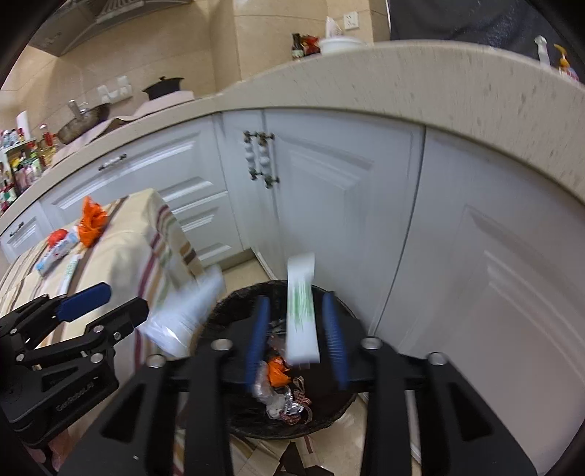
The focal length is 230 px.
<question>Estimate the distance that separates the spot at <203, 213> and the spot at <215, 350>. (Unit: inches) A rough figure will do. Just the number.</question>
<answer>34</answer>
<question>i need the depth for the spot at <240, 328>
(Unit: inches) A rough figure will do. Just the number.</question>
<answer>4</answer>
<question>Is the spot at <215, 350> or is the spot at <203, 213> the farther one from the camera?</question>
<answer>spot at <203, 213></answer>
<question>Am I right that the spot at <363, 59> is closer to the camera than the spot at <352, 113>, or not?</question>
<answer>yes</answer>
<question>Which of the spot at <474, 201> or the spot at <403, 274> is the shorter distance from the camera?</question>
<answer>spot at <474, 201></answer>
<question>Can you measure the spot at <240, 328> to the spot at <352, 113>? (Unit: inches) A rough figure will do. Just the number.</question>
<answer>9</answer>
